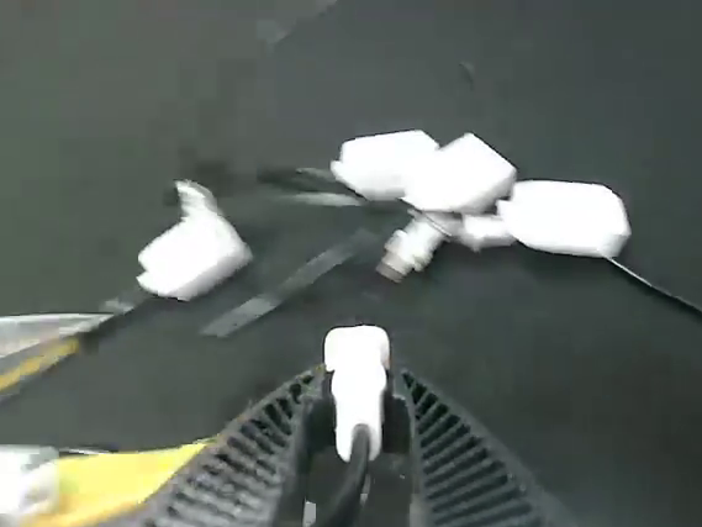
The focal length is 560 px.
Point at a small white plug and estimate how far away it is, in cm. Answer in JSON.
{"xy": [374, 165], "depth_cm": 31.1}
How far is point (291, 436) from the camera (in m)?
0.10
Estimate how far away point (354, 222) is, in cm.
32.4
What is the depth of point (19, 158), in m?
0.42
